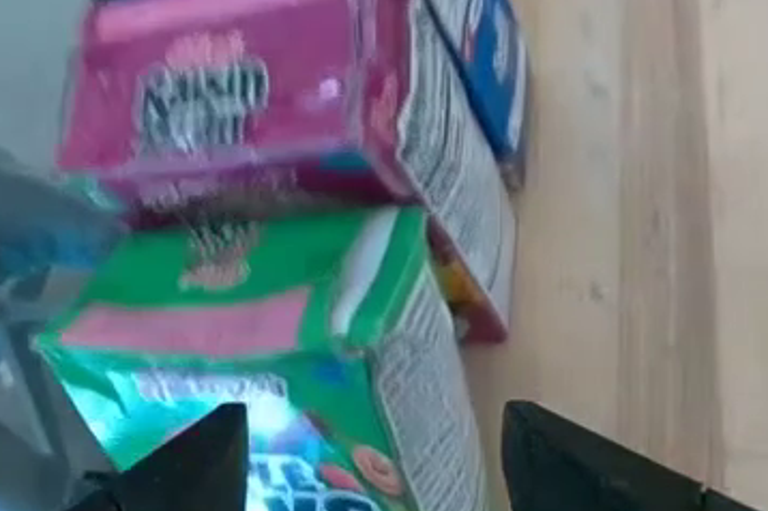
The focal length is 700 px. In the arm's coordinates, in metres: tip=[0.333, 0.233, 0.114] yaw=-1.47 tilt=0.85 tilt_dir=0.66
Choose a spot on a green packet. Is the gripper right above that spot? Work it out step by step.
Green packet: pixel (284, 456)
Spot straight below the gripper: (406, 437)
Gap right in the picture ≈ -0.023 m
Gap up in the picture ≈ -0.002 m
Picture right, in the arm's axes = (cos(yaw), sin(yaw)) = (cos(-1.47), sin(-1.47)) = (0.101, -0.995)
Picture up, in the arm's axes = (-sin(yaw), cos(yaw)) = (0.995, 0.101)
Move = gap right * picture right + gap up * picture up = -0.023 * (0.101, -0.995) + (-0.002) * (0.995, 0.101) = (-0.004, 0.023) m
Target = tip + move = (0.333, 0.233) + (-0.004, 0.023) = (0.329, 0.256) m
Length of the move = sqrt((-0.004)^2 + 0.023^2) = 0.023 m
Lined up (within 0.02 m)? 0.023 >= 0.02, so no
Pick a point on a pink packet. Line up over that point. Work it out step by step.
Pink packet: pixel (239, 95)
Spot straight below the gripper: (406, 437)
Gap right in the picture ≈ -0.017 m
Gap up in the picture ≈ 0.058 m
Picture right, in the arm's axes = (cos(yaw), sin(yaw)) = (cos(-1.47), sin(-1.47)) = (0.101, -0.995)
Picture up, in the arm's axes = (-sin(yaw), cos(yaw)) = (0.995, 0.101)
Move = gap right * picture right + gap up * picture up = -0.017 * (0.101, -0.995) + 0.058 * (0.995, 0.101) = (0.056, 0.023) m
Target = tip + move = (0.333, 0.233) + (0.056, 0.023) = (0.389, 0.256) m
Length of the move = sqrt(0.056^2 + 0.023^2) = 0.061 m
Lined up before the move (within 0.02 m)? 0.061 >= 0.02, so no
